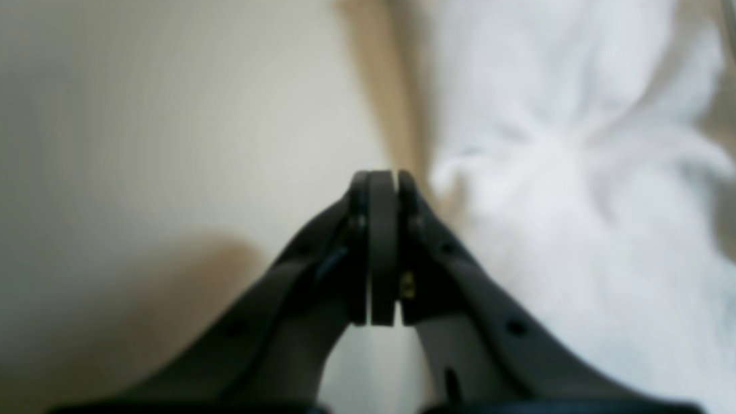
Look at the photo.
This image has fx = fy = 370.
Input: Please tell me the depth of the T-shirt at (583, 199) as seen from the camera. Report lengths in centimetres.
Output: around 17.3 cm
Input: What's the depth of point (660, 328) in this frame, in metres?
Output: around 0.162 m
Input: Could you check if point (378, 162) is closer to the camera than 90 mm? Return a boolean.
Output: false
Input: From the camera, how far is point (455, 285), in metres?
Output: around 0.075 m
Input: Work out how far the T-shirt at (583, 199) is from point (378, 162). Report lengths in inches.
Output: around 4.0 in
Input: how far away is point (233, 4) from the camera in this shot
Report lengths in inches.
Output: around 8.2 in
